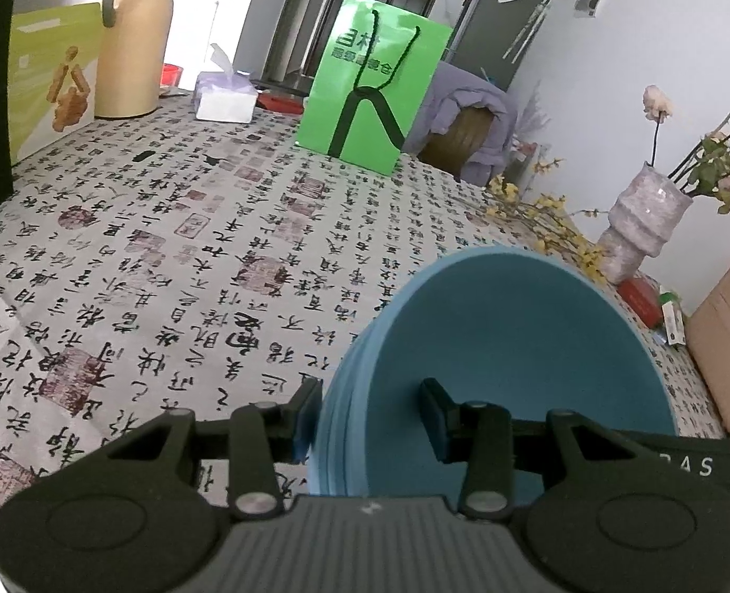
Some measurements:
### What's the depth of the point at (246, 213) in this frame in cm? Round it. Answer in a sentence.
The distance from the camera to the point at (246, 213) is 45 centimeters.

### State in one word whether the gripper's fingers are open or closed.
Open

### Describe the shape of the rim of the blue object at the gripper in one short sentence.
The rim is round and curved.

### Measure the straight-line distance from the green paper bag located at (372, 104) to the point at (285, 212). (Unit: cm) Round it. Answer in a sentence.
The green paper bag located at (372, 104) and the point at (285, 212) are 27 centimeters apart.

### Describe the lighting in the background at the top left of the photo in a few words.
Bright, washed-out light

